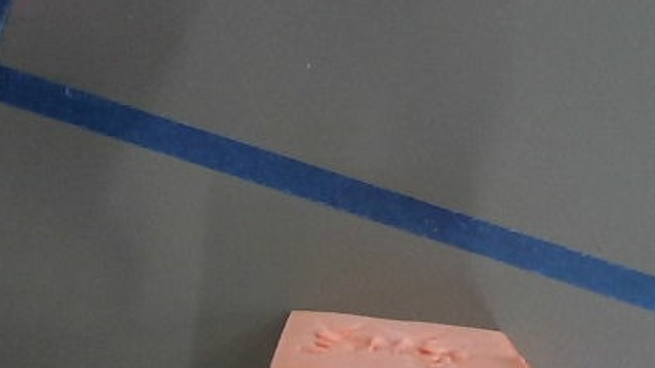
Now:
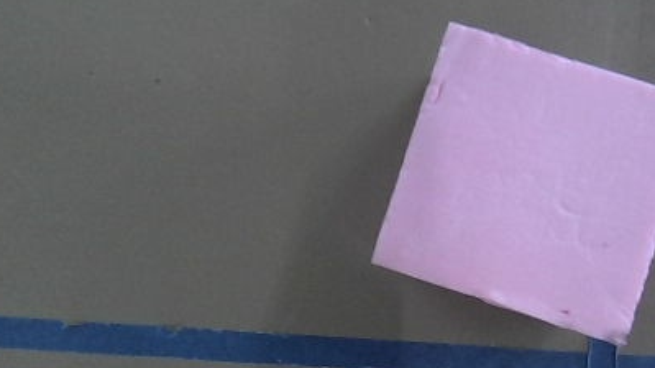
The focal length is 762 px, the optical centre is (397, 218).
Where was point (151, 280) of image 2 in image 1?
out of view
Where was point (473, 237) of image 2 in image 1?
out of view
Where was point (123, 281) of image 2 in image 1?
out of view
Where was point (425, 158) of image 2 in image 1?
out of view
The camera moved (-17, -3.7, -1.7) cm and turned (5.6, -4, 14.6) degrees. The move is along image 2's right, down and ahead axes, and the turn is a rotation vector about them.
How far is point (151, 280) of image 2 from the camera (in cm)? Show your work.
Match in image 1: out of view, so can't triangulate
Depth ≈ 23.6 cm
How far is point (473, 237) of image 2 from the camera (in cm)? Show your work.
Match in image 1: out of view, so can't triangulate
Depth ≈ 17.6 cm
